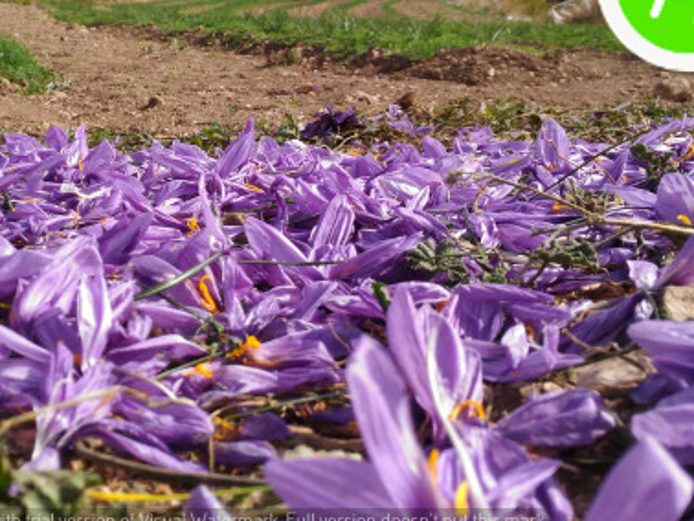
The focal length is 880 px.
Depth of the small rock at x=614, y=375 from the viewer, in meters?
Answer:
around 0.337 meters
